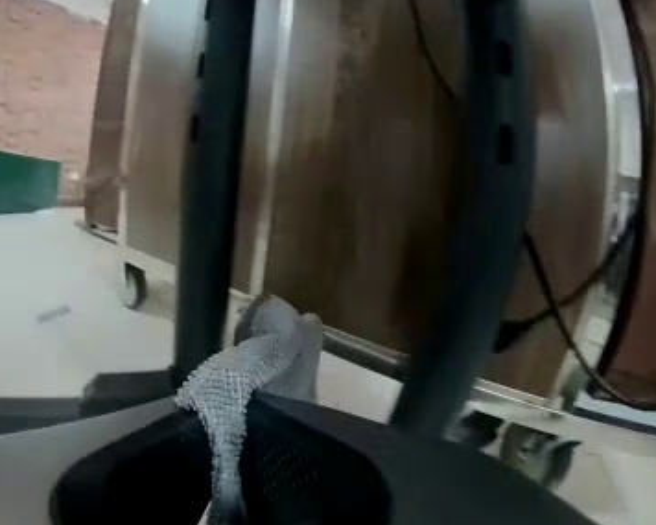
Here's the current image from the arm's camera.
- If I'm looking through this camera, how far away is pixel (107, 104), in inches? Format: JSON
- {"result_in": 20.7}
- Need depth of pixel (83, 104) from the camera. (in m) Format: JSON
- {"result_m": 2.411}
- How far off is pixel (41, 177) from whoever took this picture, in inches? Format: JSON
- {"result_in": 68.6}
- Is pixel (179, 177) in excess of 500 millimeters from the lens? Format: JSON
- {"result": false}
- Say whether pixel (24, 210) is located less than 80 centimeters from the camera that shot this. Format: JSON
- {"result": false}
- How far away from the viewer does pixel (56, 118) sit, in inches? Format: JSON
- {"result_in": 82.9}
